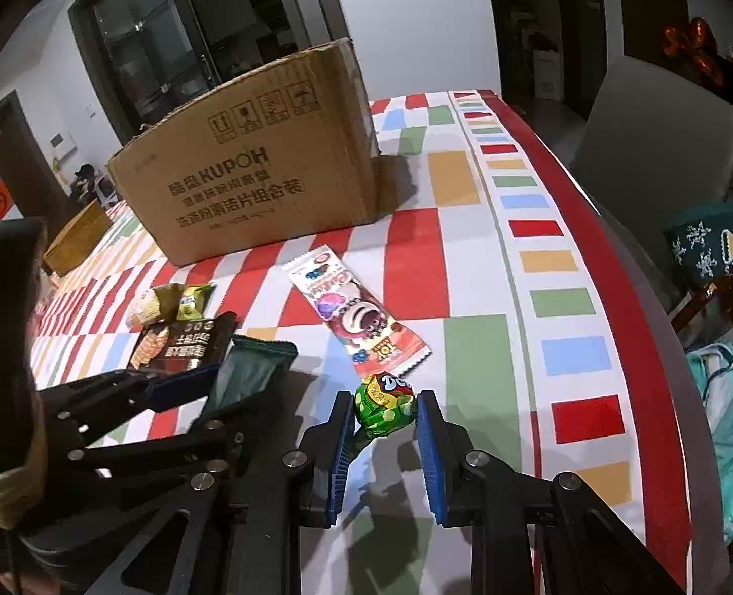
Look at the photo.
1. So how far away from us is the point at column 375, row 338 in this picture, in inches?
6.8 in
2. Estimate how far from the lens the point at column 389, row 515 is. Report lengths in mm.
118 mm
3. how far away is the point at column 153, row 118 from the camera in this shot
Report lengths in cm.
137.9 cm
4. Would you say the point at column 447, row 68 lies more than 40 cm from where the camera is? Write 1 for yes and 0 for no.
1
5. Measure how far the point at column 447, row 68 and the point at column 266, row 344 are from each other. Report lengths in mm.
1371 mm
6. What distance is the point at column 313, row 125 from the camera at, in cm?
18.8 cm
